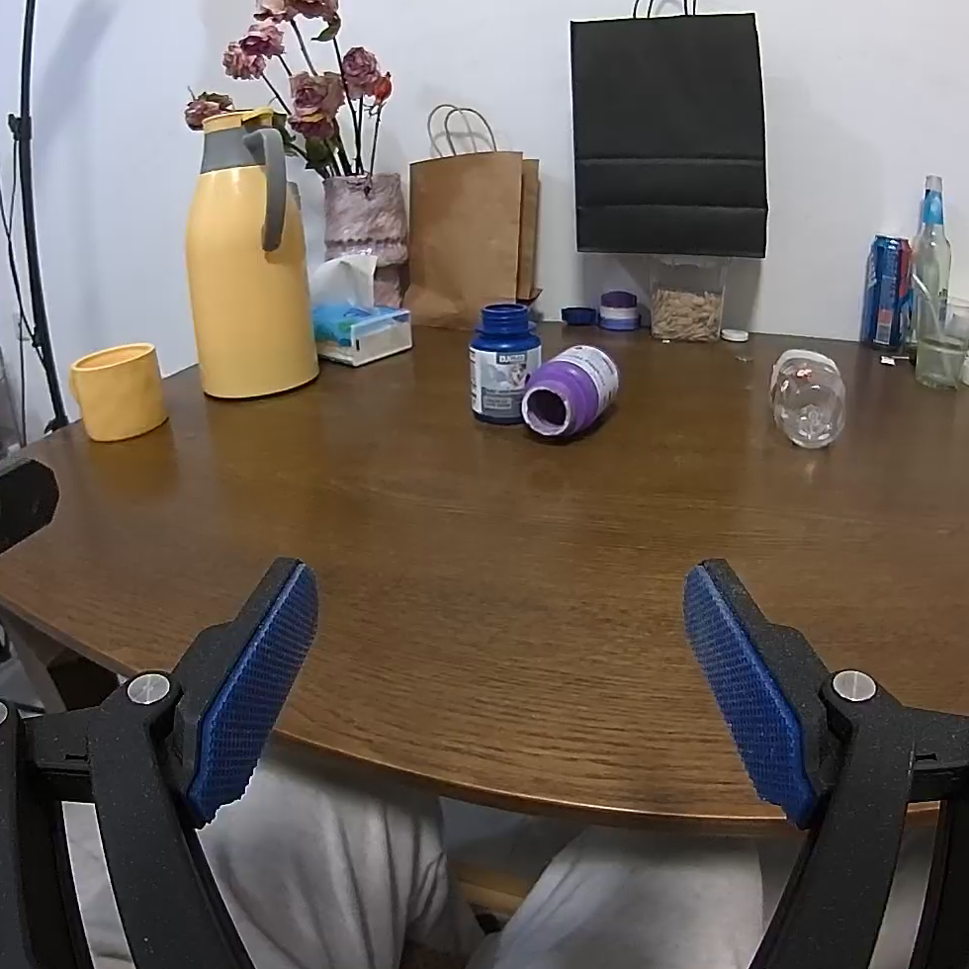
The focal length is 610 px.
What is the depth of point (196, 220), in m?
0.562
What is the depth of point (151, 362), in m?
0.537
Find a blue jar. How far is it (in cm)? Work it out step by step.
Pixel: (507, 348)
Edge pixels: (504, 303), (504, 423)
Size in the image = 423 − 303 = 120 px
True size ≈ 10.5 cm
Depth = focal length × true size / size in the image = 610 × 10.5 / 120 = 53.4 cm
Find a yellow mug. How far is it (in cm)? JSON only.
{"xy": [117, 388], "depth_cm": 50.1}
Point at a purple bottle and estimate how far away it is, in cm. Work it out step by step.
Pixel: (572, 388)
Edge pixels: (543, 365), (596, 418)
Size in the image = √((596 − 543)² + (418 − 365)²) = 75 px
True size ≈ 6.2 cm
Depth = focal length × true size / size in the image = 610 × 6.2 / 75 = 50.4 cm
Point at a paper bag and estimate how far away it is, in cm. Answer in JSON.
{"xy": [474, 205], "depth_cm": 85.7}
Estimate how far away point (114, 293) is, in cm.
121.9
